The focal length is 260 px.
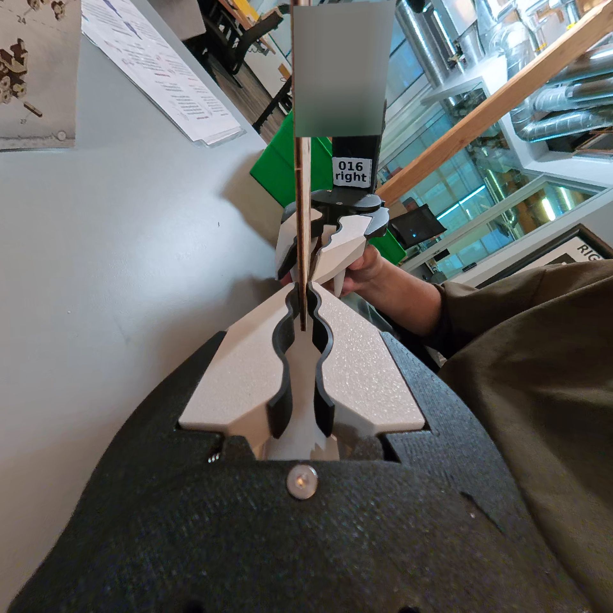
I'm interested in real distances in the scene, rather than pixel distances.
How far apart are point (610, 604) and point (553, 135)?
4206 millimetres

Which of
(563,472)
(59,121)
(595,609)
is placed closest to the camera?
(59,121)

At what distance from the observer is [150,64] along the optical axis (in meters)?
0.311

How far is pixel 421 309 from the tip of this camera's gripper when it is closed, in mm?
334

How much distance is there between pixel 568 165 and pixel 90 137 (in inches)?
174.34

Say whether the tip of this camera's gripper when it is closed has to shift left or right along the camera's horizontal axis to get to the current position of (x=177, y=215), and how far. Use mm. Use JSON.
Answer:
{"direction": "left", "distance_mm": 102}

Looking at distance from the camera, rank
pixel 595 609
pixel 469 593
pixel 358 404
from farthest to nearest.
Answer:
pixel 595 609 > pixel 358 404 > pixel 469 593

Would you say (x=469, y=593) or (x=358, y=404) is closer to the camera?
(x=469, y=593)

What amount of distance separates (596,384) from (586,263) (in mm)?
172

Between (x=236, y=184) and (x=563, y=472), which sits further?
(x=236, y=184)

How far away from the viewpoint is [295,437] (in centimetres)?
17.3

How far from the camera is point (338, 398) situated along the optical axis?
7.1 cm

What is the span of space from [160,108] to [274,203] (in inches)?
6.46

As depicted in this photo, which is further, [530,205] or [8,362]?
[530,205]

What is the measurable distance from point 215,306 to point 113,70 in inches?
10.28

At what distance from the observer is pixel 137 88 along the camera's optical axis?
10.27 inches

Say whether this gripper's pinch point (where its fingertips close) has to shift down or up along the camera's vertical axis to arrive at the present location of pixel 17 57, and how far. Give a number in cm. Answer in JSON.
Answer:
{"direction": "up", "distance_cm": 9.6}

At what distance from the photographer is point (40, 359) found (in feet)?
0.322

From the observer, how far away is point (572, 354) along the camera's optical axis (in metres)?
0.268

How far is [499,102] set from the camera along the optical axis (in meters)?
2.136

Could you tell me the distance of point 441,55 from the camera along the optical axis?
466.5 centimetres

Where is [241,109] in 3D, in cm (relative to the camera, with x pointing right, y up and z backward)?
(-79.9, 241.0, -314.9)

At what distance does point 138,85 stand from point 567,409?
1.735 feet

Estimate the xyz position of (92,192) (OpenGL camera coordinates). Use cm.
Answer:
(-12.9, 6.9, -15.5)

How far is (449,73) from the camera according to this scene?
4.730 metres

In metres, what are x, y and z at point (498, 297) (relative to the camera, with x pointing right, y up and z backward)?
(0.286, 0.013, -0.383)

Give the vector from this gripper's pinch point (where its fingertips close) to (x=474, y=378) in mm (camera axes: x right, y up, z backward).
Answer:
(207, -103, -165)
